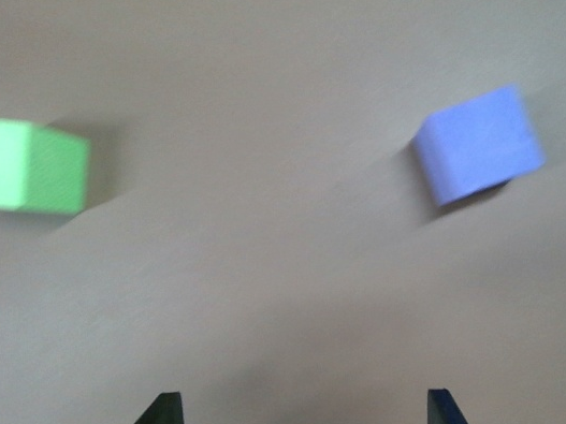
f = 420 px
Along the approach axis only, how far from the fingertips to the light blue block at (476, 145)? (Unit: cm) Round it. 12 centimetres
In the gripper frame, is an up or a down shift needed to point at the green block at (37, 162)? up
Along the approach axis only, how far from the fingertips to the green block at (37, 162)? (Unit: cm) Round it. 16 centimetres
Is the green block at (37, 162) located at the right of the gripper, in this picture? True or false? false
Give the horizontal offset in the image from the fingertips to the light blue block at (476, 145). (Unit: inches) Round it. 4 inches to the right
